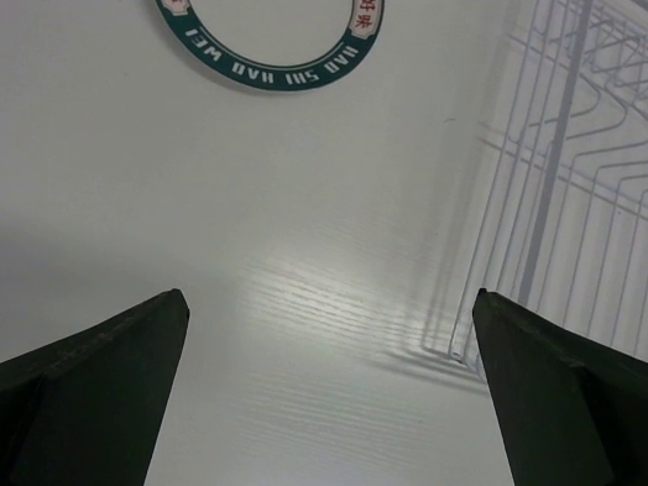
1. Given the surface at x=35, y=280 and the surface at x=371, y=162, return the one farther from the camera.
surface at x=371, y=162
2. Given the surface at x=172, y=391 and the surface at x=424, y=1, return the one farther from the camera.
surface at x=424, y=1
3. Given the surface at x=325, y=440 and the surface at x=642, y=461, return the one farther from the camera.
surface at x=325, y=440
4. Can you tell how far the surface at x=43, y=22 is from the camera (mm)? Roughly is fine.
331
5. Between the surface at x=35, y=280 and the surface at x=642, y=461, what's the distance (mm)? Roughly is fine.
344
